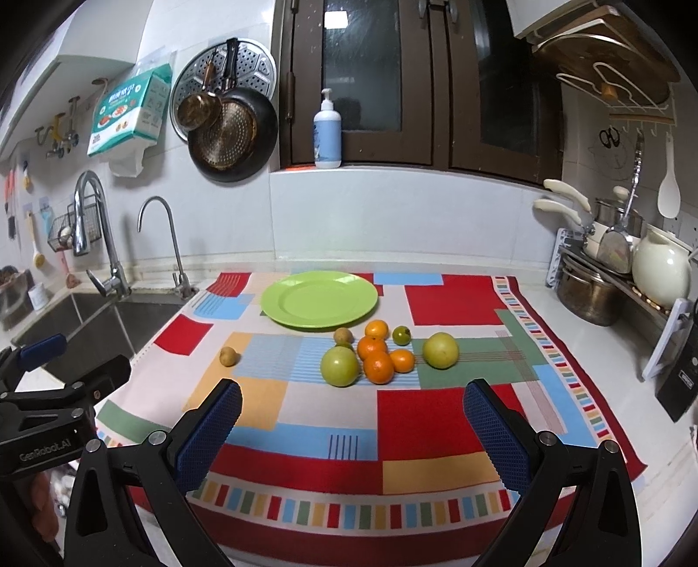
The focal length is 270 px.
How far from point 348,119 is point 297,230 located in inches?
11.61

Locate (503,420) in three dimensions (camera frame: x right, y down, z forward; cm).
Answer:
(5.1, 4.1, 7.4)

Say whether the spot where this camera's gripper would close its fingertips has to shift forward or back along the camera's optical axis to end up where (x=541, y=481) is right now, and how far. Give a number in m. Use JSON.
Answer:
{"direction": "back", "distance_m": 0.084}

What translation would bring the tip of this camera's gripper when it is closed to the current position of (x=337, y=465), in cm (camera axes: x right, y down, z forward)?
(-1.6, 12.4, 9.7)

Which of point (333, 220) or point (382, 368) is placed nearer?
point (382, 368)

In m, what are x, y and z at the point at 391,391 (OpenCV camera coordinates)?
(0.048, 0.113, 0.316)

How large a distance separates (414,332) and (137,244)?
800mm

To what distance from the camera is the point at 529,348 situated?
375 mm

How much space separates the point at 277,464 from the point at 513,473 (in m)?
0.231

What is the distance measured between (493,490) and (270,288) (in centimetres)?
50.1

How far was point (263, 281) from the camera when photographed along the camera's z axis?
0.587 metres

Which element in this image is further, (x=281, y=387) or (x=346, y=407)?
(x=281, y=387)

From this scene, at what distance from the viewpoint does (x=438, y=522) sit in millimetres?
165

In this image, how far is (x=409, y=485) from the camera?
0.203m

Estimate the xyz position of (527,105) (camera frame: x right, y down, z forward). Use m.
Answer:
(0.458, -0.511, 0.452)

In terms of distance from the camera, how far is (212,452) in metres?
0.075

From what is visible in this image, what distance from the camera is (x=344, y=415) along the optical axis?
282 mm

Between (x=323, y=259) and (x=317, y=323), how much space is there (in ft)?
0.745

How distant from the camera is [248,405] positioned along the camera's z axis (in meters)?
0.288

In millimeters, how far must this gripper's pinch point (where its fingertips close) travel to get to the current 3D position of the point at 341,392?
201

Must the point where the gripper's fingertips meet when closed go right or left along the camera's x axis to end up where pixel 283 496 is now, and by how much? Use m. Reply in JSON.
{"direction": "left", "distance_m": 0.064}

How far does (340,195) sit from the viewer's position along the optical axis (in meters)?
0.545

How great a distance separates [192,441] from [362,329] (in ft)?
1.236

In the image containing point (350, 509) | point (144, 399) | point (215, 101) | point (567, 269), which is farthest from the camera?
point (567, 269)

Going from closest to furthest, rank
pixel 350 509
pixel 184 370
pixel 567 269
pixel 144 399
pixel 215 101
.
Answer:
pixel 350 509 < pixel 144 399 < pixel 184 370 < pixel 215 101 < pixel 567 269

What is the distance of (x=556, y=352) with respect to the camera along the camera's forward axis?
1.176 feet

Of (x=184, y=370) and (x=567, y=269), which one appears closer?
(x=184, y=370)
